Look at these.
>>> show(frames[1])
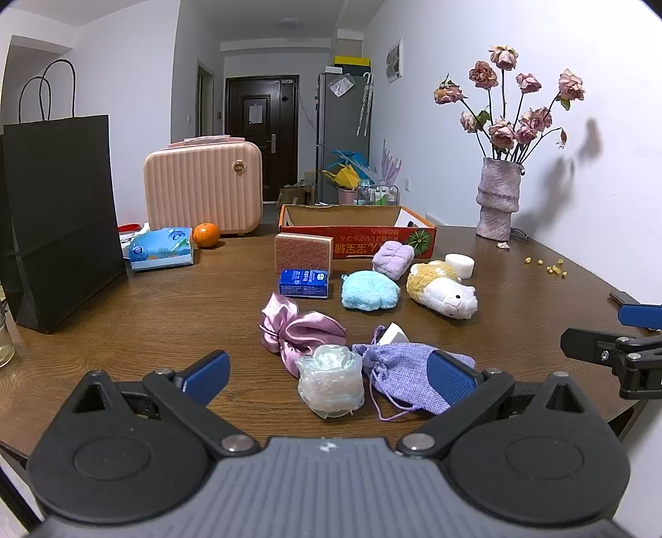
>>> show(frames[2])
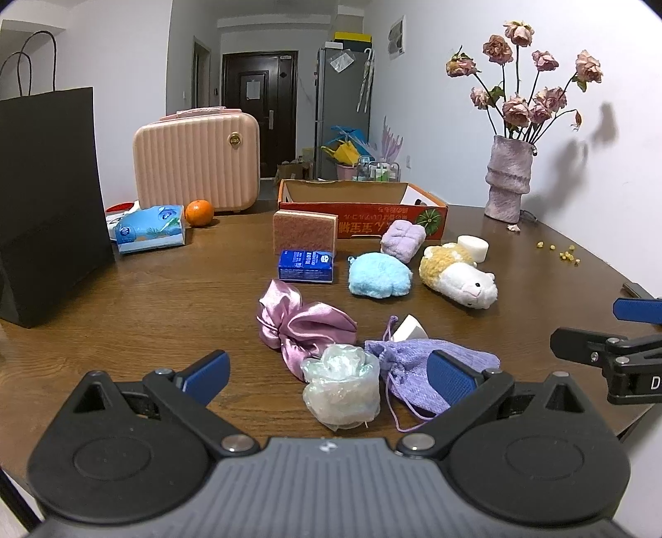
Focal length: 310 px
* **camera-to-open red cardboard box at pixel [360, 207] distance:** 0.55 m
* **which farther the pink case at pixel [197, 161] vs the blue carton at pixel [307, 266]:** the pink case
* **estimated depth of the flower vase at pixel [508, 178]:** 0.71 m
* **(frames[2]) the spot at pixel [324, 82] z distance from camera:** 2.69 m
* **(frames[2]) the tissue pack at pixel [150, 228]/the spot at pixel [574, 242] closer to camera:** the tissue pack at pixel [150, 228]
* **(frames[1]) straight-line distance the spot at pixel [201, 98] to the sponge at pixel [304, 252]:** 4.05 m
